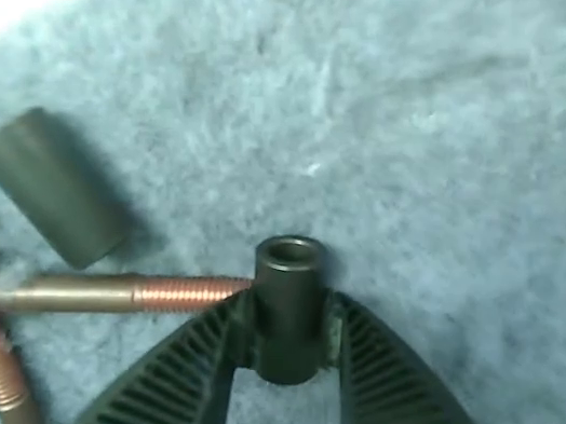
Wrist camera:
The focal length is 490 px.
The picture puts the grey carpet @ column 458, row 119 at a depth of 10.0 centimetres.
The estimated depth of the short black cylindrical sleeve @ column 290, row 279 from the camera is 10.7 centimetres.
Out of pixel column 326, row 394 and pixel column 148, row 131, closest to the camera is pixel column 148, row 131.
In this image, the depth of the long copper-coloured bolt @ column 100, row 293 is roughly 11.7 centimetres.
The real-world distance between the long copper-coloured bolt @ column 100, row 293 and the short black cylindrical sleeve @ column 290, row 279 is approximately 4.6 centimetres.
